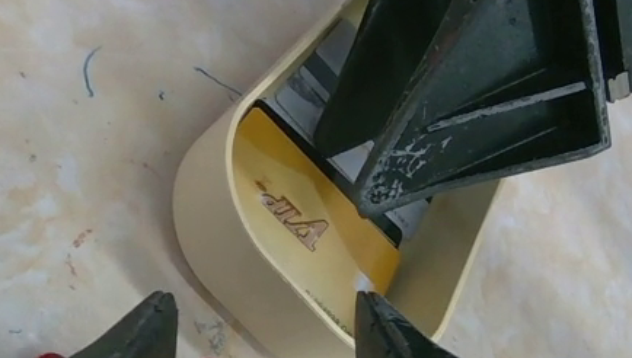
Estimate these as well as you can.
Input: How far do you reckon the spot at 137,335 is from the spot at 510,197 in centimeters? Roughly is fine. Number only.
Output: 29
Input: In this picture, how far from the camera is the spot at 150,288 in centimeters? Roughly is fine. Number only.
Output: 20
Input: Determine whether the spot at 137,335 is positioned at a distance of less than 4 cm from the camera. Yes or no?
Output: No
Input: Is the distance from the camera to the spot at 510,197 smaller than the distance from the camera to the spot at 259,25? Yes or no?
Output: No
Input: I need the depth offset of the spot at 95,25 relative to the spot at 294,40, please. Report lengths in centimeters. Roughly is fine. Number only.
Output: -7
